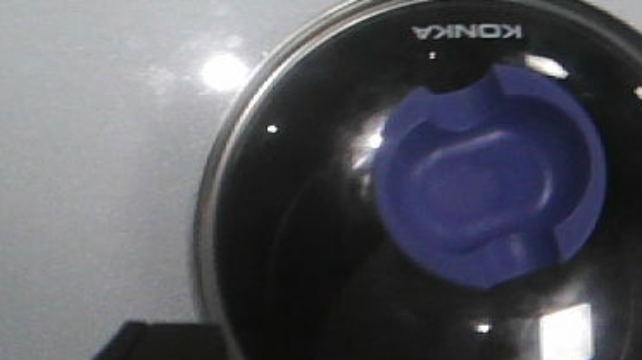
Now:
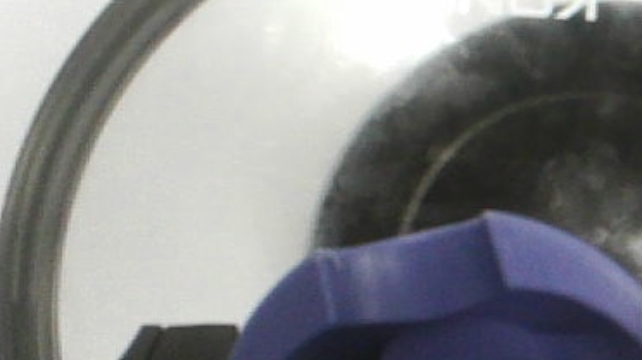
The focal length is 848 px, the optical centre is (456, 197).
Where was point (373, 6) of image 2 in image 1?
[234, 50]
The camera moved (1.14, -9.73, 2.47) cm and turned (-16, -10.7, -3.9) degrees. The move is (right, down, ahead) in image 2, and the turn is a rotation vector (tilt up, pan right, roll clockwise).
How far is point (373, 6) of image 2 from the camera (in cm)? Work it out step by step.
In image 1: (234, 50)
Lens distortion: small
Without the rotation = (234, 50) rotated by (16, 10.7, 3.9) degrees = (405, -216)
Parallax in y = -216 − 6 = -222 px
Pixels from centre = -216 − 197 = -413 px
Depth = (focal length × move down − pixels from centre × move ahead) / parallax = (848 × (-9.73) − (-413) × 2.47) / (-222) = (-8251.04 − (-1020.11)) / (-222) = -7230.93 / (-222) = 32.6 cm
